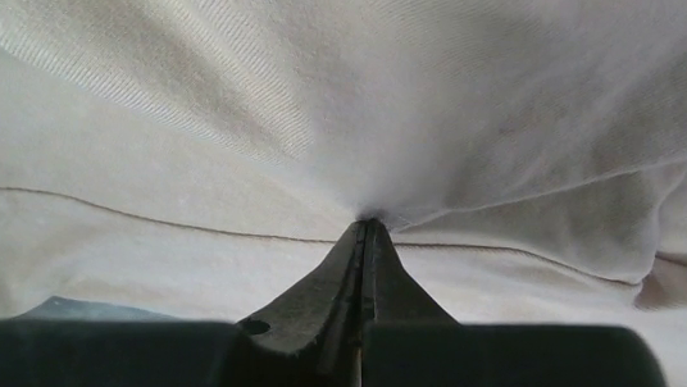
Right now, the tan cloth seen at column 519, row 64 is three inches from the gripper tips.
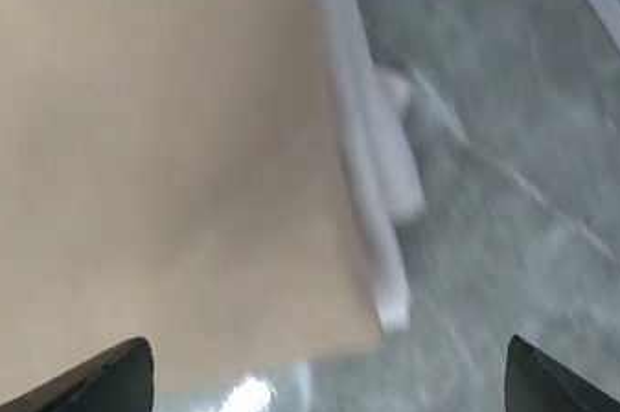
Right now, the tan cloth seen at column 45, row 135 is four inches from the gripper tips.
